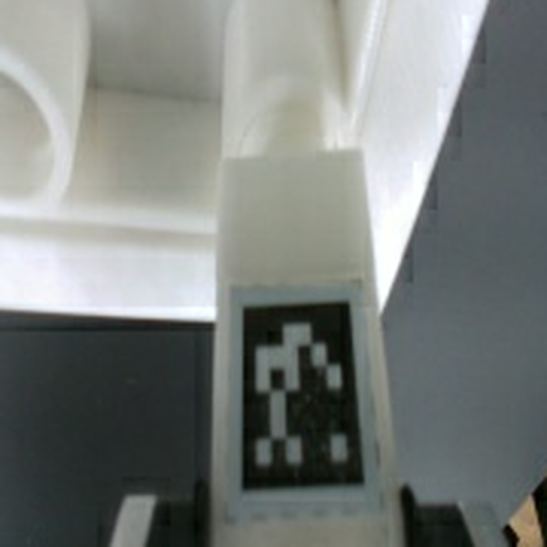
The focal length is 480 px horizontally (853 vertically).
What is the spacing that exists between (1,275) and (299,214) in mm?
97

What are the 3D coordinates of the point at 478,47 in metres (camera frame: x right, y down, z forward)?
(0.060, -0.038, 0.142)

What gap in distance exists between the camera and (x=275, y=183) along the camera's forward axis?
84mm

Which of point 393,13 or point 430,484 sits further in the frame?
point 430,484

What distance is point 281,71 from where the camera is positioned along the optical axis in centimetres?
10.9

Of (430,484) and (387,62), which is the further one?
(430,484)

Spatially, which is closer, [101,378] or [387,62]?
[387,62]

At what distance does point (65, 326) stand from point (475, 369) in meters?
0.185

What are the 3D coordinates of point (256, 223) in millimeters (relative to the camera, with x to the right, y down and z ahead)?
(-3, -5, 82)

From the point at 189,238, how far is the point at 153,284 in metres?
0.016

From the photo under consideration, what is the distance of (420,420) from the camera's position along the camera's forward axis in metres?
0.251

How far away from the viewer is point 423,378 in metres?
0.232

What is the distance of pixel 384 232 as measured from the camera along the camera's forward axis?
135mm

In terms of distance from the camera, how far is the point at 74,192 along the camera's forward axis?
0.126 m

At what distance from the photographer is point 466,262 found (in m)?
0.191

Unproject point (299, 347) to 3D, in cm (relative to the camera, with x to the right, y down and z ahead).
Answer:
(0.4, 0.7, 7.6)

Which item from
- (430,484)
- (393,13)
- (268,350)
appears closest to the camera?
(268,350)

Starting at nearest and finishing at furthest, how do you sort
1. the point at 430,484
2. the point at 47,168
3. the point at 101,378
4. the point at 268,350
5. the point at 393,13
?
the point at 268,350
the point at 393,13
the point at 47,168
the point at 101,378
the point at 430,484

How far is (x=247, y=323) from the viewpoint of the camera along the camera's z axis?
0.077 metres

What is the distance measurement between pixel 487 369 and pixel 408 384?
0.122ft

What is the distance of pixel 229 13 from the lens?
0.424ft

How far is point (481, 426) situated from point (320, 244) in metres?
0.211

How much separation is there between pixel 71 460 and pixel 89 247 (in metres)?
0.146
